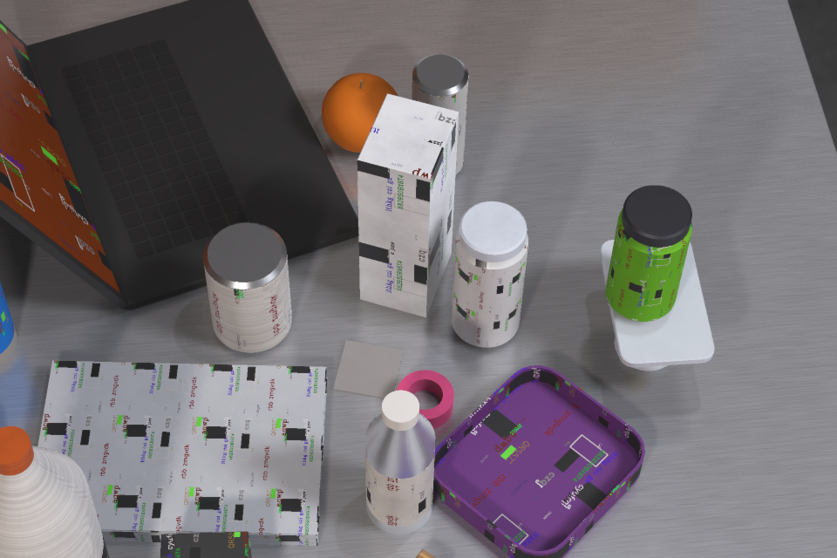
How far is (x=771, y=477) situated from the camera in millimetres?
1517

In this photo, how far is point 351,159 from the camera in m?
1.72

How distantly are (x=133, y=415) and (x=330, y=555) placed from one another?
8.62 inches

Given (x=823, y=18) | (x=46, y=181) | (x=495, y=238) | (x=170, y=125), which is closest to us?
(x=495, y=238)

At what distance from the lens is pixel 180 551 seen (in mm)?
1378

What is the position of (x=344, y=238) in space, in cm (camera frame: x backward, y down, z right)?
(-165.7, -3.9, -7.1)

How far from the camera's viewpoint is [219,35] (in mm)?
1803

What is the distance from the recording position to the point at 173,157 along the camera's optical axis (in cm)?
170.4

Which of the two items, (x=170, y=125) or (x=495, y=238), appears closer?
(x=495, y=238)

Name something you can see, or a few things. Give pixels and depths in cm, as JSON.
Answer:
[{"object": "tile", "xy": [368, 370], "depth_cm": 157.3}, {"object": "box", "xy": [406, 203], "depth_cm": 148.0}]

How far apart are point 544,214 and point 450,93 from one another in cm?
16.7

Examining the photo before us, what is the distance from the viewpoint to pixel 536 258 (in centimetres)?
165.4

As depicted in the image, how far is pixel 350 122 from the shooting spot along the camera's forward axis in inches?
65.90

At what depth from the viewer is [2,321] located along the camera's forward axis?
1538 millimetres

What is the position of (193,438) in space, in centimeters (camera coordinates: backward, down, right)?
(-150.9, 14.0, -19.9)

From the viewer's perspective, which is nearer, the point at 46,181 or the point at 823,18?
the point at 46,181

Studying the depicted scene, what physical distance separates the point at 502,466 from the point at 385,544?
0.13 m

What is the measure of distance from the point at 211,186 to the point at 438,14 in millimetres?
336
